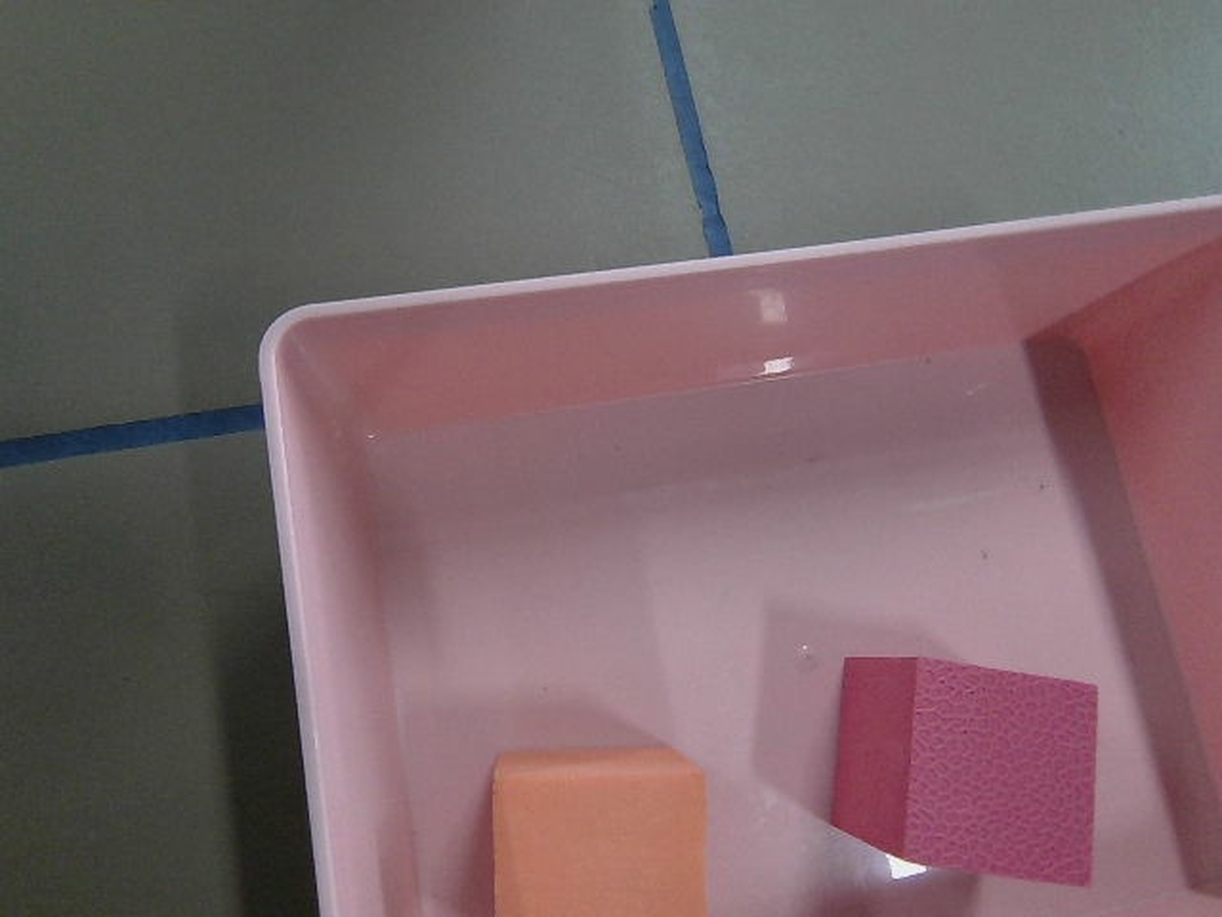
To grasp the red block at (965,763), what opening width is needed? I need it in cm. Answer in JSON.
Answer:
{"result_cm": 8.2}
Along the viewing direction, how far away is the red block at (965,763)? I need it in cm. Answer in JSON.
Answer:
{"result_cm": 27.6}
